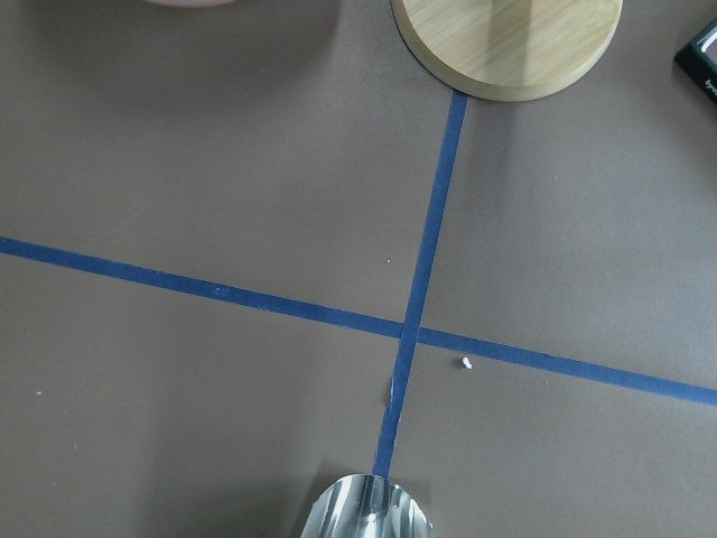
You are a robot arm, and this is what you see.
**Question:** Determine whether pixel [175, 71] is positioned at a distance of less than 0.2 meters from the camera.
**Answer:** Nope

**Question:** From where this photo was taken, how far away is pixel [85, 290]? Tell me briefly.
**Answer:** 0.319 meters or so.

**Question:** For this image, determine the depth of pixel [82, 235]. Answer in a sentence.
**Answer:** The camera is 0.321 meters from pixel [82, 235].

